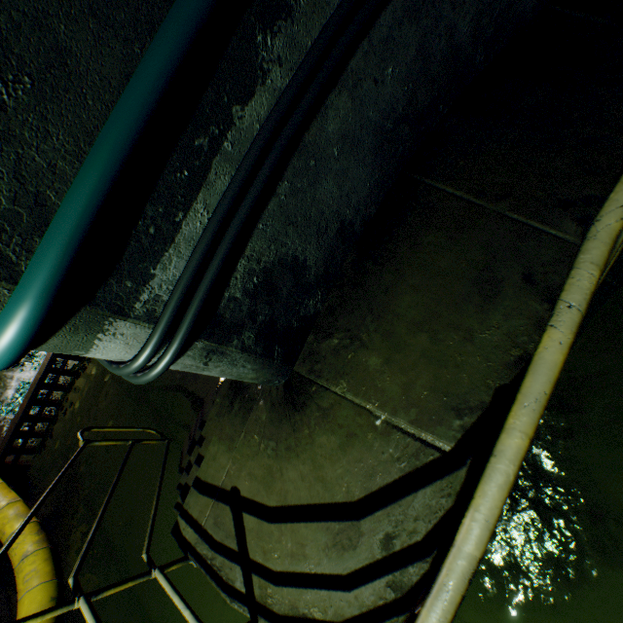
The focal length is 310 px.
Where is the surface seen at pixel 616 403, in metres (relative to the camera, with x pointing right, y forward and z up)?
(2.06, 2.10, -0.62)

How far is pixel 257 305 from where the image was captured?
1891 millimetres

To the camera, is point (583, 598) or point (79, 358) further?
point (79, 358)

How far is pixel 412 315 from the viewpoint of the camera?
201cm

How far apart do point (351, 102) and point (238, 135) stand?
2.63 ft

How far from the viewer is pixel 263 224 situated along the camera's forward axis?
1.73 metres

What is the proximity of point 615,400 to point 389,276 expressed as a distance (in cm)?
173

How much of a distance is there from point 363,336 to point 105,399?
5371 mm

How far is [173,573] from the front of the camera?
3.57m

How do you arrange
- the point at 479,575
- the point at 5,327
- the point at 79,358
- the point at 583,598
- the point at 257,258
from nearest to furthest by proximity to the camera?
1. the point at 5,327
2. the point at 257,258
3. the point at 583,598
4. the point at 479,575
5. the point at 79,358

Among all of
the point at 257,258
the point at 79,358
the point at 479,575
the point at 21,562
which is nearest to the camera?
the point at 257,258

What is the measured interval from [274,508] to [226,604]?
78.5 inches

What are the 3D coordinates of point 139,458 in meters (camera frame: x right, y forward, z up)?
(-2.49, 4.51, -2.13)

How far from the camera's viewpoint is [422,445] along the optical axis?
1750 millimetres

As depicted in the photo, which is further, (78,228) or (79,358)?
(79,358)

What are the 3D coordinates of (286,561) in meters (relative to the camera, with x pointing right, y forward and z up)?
(-0.16, 1.95, -1.56)

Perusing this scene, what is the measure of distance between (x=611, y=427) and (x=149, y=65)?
125 inches

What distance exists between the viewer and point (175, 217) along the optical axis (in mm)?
1354

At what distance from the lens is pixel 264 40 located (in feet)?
4.39

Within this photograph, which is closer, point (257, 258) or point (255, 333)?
point (257, 258)

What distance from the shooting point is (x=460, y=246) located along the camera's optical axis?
199cm

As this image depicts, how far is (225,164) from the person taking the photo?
56.9 inches

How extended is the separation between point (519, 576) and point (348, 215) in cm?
272
